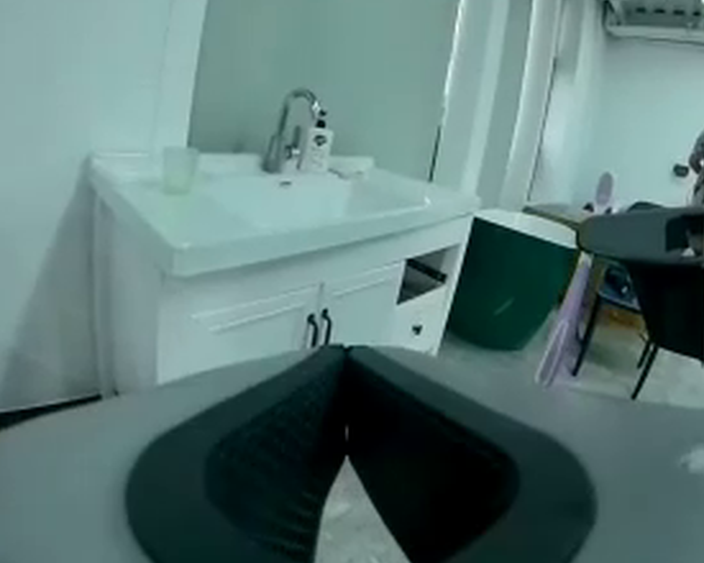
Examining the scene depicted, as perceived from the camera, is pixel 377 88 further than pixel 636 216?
Yes

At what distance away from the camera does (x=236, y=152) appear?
1184mm

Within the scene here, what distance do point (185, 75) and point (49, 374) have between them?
892mm

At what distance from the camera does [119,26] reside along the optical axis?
26.05 inches

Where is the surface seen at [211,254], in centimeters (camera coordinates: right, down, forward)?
(-21.3, -3.5, 57.2)

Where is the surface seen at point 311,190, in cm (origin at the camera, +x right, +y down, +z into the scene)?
(-12.6, -27.3, 115.0)

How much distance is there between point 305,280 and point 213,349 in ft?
0.723

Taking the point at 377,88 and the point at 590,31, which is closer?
the point at 377,88

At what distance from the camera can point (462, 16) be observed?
1803 mm

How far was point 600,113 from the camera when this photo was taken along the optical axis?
391.3 centimetres

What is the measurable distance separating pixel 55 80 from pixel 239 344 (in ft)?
2.270

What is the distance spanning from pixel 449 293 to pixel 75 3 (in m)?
1.340

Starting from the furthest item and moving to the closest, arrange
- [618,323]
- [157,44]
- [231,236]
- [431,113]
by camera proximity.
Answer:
[618,323]
[431,113]
[157,44]
[231,236]

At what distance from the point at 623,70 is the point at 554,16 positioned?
2090 millimetres

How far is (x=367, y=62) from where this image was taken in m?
1.432

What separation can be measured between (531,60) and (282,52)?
7.971 feet

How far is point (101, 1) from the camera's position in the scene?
0.604m

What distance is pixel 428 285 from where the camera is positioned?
128.5 cm

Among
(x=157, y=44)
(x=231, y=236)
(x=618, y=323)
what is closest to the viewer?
(x=231, y=236)

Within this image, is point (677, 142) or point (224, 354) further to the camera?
point (677, 142)

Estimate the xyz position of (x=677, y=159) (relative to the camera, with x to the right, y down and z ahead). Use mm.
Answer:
(3835, -1167, 3606)

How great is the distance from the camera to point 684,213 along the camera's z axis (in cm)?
21.2

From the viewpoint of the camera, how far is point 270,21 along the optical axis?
1.041 m
